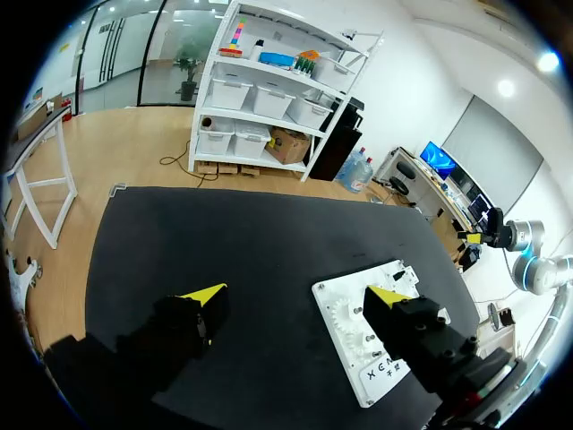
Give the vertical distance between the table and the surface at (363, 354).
1.6 cm
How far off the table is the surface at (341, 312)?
2.1 cm
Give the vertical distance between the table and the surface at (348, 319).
2.4 cm
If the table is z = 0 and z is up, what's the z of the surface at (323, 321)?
0.0 cm
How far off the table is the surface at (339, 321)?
1.7 cm
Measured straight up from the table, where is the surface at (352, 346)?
1.5 cm
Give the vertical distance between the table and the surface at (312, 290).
0.0 cm
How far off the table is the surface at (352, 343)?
1.6 cm
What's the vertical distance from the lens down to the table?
25.7 cm
